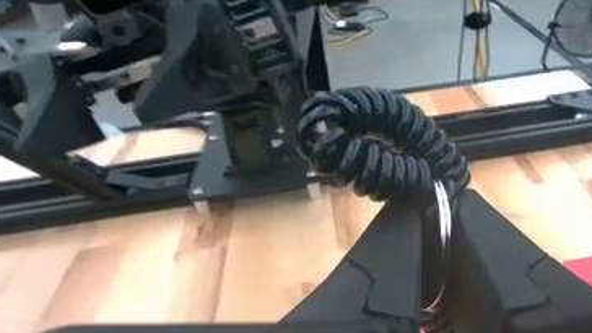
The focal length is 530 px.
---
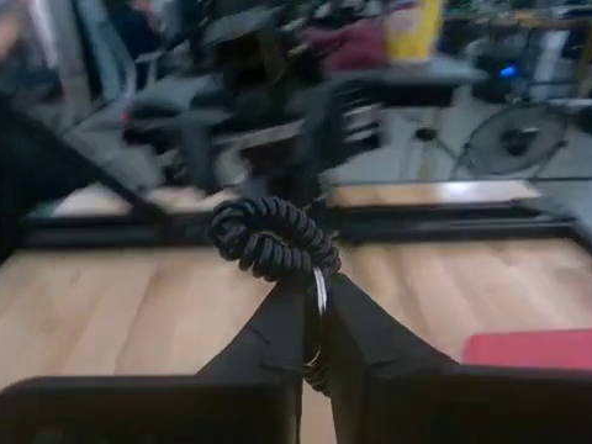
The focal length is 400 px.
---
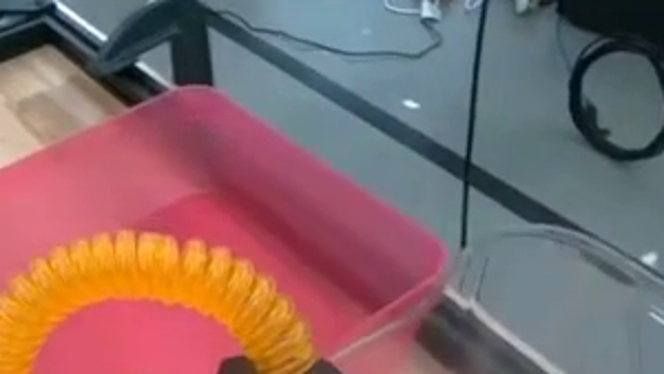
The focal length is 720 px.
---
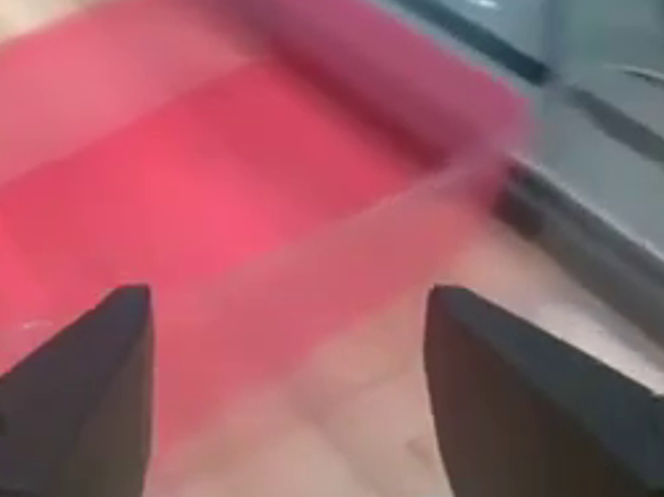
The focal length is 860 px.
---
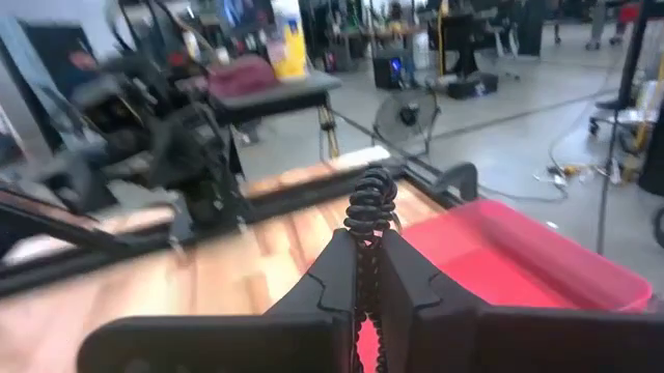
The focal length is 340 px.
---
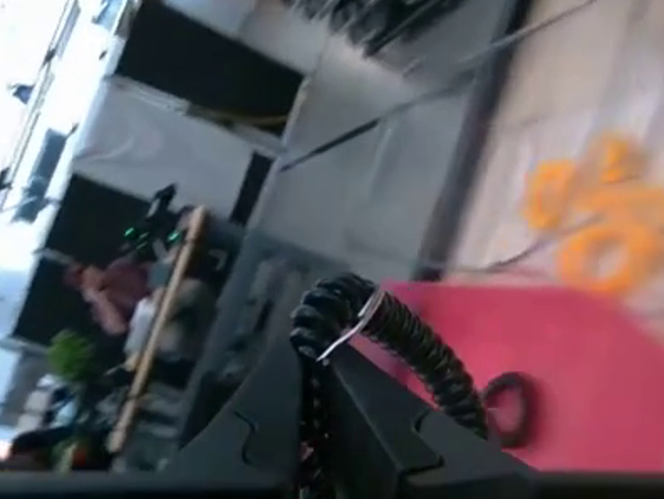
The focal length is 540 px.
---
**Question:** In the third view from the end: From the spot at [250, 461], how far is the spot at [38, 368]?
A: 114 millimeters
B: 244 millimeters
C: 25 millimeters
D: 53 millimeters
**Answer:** B

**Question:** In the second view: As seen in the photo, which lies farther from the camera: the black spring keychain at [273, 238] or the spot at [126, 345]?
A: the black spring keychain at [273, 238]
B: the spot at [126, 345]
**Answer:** B

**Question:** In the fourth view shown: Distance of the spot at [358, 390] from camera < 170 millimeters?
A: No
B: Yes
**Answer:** A

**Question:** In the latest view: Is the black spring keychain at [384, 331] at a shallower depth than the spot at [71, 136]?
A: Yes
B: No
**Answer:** A

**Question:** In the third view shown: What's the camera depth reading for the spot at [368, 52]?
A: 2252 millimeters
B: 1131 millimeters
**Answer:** A

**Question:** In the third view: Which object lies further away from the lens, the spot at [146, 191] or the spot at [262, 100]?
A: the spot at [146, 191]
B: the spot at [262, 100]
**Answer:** B

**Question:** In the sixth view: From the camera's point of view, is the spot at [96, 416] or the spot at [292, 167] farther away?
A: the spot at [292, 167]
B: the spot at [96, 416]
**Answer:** A

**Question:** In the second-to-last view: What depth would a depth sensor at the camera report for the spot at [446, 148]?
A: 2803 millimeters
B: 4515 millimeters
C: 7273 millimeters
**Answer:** A

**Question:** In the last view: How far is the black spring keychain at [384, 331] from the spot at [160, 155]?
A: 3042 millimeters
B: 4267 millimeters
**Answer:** B

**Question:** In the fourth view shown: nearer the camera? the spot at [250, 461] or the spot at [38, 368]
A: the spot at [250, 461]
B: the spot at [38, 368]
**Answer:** B

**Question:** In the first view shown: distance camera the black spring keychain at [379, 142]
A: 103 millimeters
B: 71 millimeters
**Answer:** A

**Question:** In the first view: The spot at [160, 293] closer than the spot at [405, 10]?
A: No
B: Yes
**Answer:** B

